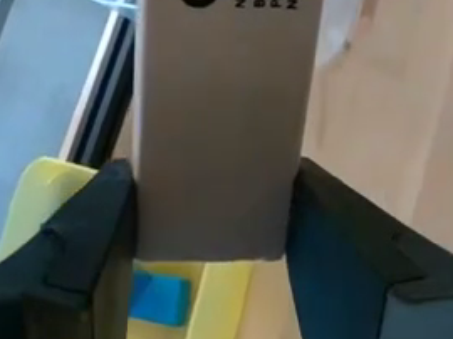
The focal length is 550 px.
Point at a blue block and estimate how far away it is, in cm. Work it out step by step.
Pixel: (160, 304)
Opposite edges: (155, 323), (164, 275)
Size in pixels = √((164 - 155)² + (323 - 275)²) = 49 px
Actual size ≈ 2.6 cm
Depth = focal length × actual size / size in pixels = 550 × 2.6 / 49 = 29.2 cm
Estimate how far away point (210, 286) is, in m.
0.24
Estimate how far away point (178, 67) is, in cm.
8.6
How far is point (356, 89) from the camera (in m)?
0.29
